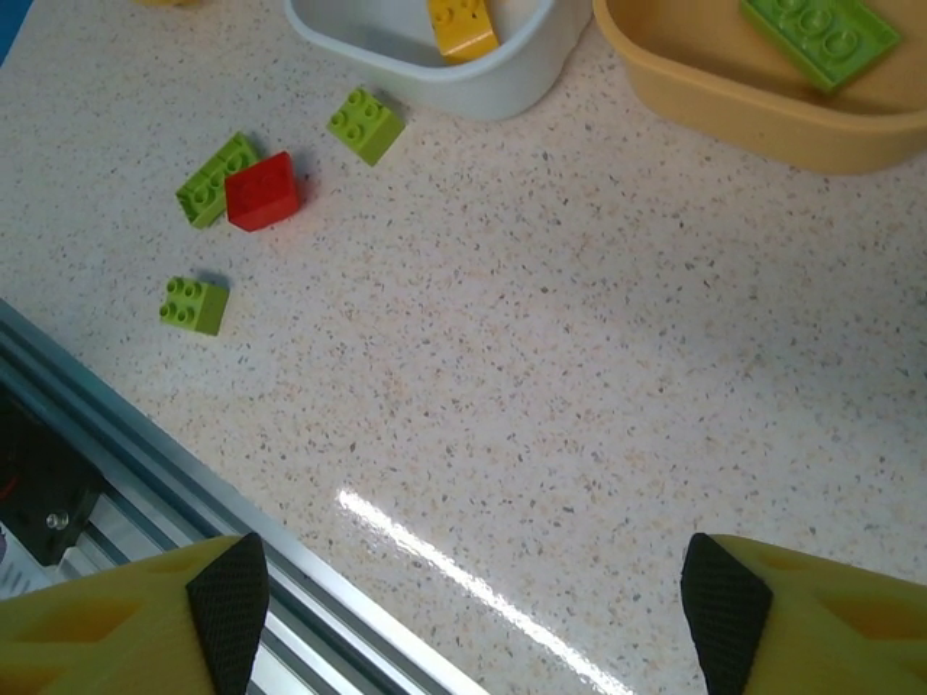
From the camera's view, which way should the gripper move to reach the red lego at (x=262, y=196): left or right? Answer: left
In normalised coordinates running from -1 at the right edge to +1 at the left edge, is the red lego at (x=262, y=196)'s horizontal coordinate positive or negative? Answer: positive
